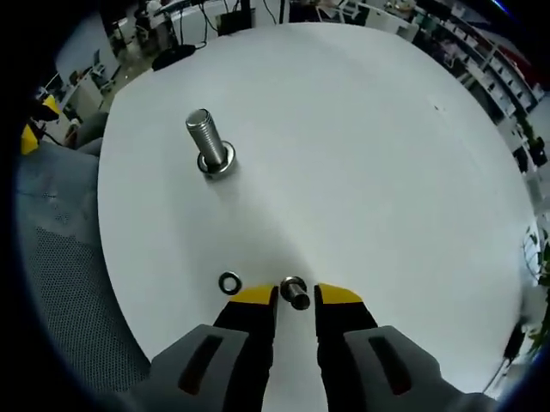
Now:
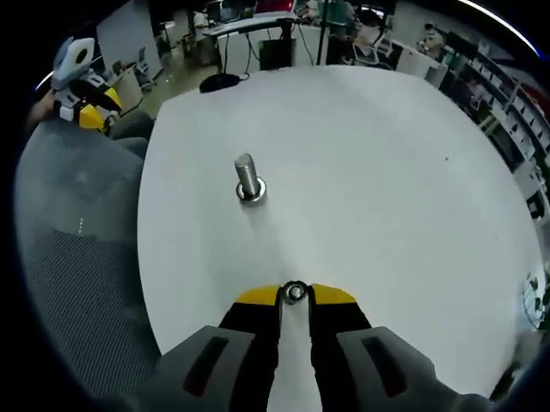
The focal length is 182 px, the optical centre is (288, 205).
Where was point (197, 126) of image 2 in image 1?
[151, 104]
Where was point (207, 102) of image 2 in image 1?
[162, 79]
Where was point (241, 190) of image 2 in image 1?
[204, 161]
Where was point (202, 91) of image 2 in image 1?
[155, 69]
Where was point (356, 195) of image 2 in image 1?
[347, 148]
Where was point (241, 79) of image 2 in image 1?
[196, 48]
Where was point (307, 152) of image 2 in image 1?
[280, 106]
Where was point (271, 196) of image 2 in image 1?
[243, 164]
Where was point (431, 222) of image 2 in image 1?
[434, 175]
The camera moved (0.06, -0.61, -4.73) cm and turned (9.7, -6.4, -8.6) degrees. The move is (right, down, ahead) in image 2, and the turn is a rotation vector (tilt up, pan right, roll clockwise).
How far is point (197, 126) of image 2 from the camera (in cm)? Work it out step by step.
Match in image 1: (151, 104)
Lens distortion: too large to triangulate
Estimated depth ~ 30.5 cm
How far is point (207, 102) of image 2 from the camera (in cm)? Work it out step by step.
Match in image 1: (162, 79)
Lens distortion: too large to triangulate
Estimated depth ~ 35.3 cm
